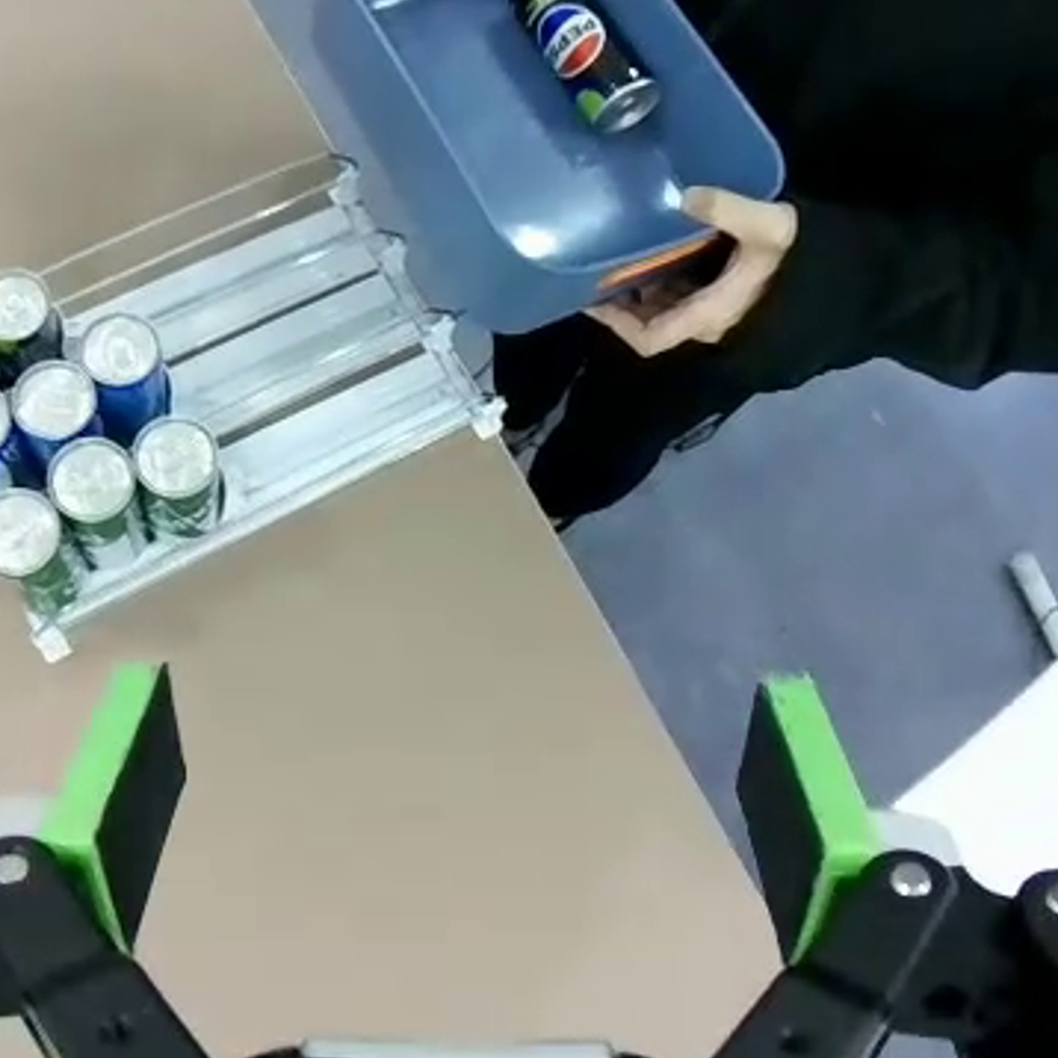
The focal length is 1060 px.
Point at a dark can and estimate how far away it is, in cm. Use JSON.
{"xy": [181, 465], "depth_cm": 62.0}
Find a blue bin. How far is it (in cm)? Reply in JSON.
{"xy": [542, 214], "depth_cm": 64.9}
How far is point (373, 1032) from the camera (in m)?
0.64
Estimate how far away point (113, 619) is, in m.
0.71
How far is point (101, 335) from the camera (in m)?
0.64
